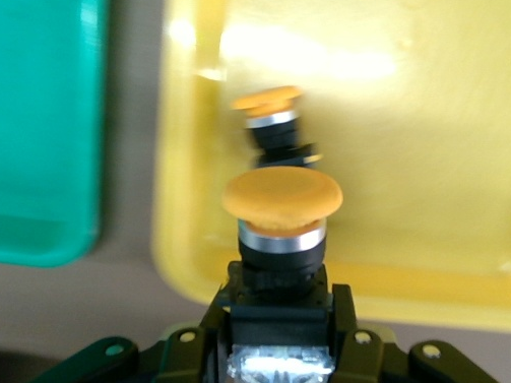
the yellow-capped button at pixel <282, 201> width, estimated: 4 cm.
